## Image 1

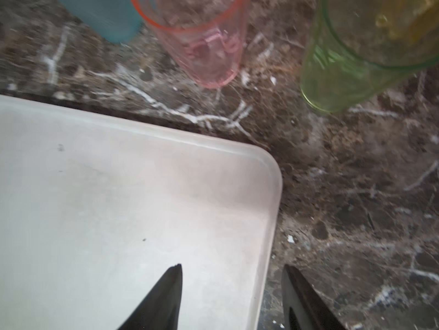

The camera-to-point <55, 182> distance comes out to 0.223 metres.
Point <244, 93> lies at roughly 0.205 metres from the camera.
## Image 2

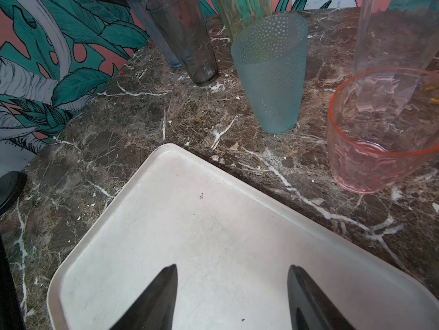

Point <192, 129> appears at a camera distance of 0.346 metres.
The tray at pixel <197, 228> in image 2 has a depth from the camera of 0.243 metres.
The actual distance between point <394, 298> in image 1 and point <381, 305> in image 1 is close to 0.014 metres.
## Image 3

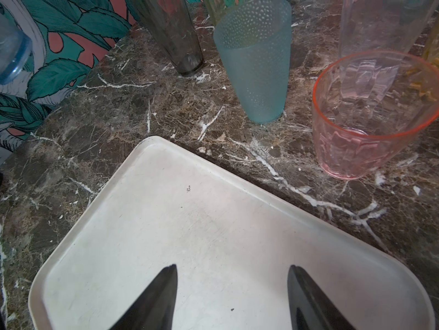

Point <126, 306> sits 0.217 metres from the camera.
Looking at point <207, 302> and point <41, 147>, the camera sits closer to point <207, 302>.
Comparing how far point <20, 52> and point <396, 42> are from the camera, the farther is point <20, 52>.
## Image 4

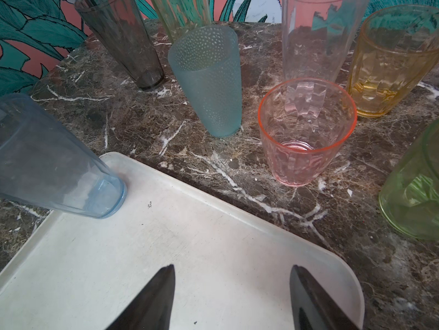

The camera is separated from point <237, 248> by 0.204 metres.
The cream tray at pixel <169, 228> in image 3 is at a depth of 0.243 metres.
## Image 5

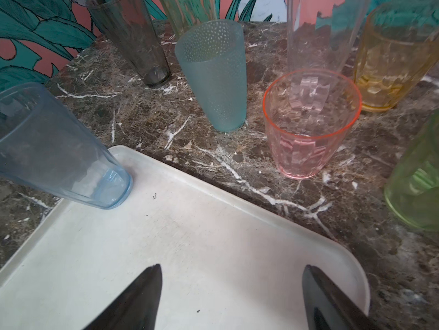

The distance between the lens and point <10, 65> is 0.521 metres.
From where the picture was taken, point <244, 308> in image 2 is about 0.181 metres away.
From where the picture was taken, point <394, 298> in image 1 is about 0.162 metres away.
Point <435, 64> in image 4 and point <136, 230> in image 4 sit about 0.375 metres from each other.
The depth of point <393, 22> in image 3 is 0.158 metres.
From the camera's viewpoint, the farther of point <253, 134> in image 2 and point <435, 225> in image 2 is point <253, 134> in image 2.
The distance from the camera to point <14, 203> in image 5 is 0.330 metres.
